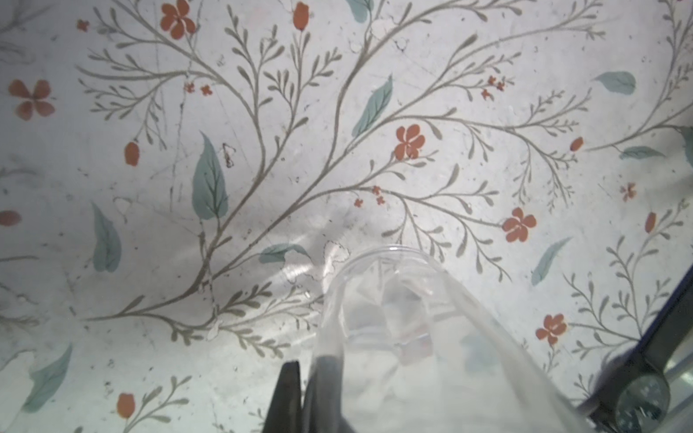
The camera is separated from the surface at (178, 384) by 0.122 m.
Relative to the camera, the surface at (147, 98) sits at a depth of 0.101 m.
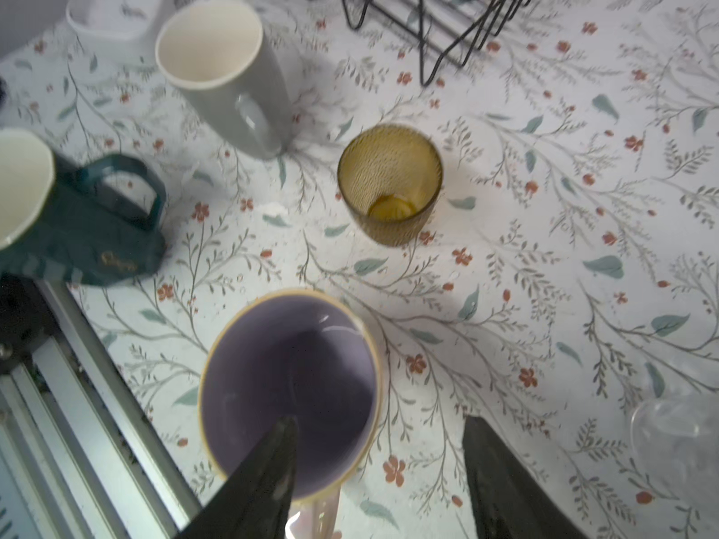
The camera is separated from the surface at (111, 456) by 0.260 m.
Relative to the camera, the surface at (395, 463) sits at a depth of 0.231 m.
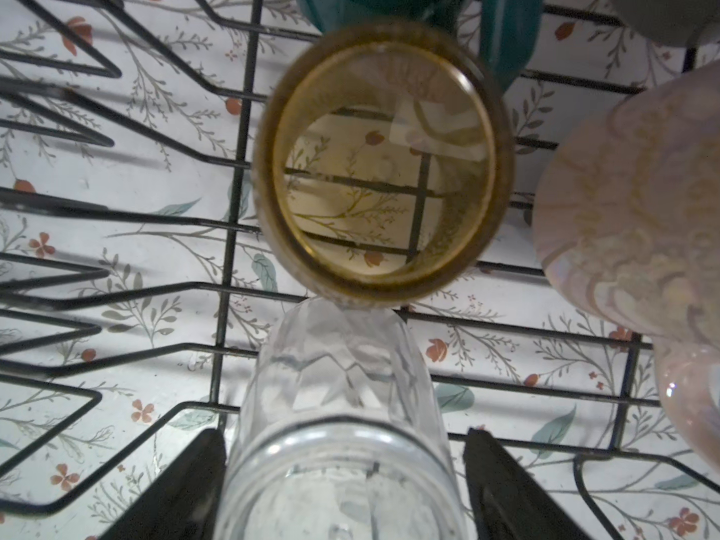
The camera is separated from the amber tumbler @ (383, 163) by 0.165 m.
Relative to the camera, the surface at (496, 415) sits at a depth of 0.184 m.
